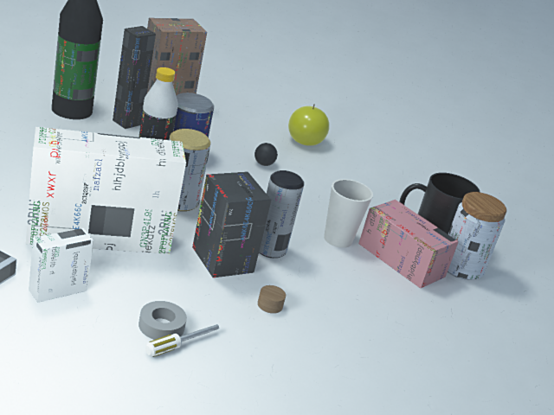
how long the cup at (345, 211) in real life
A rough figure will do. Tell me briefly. About 0.1 m, I think.
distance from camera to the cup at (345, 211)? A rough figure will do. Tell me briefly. About 1.5 m.
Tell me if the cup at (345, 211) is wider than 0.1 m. No.
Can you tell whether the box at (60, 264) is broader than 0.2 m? No.
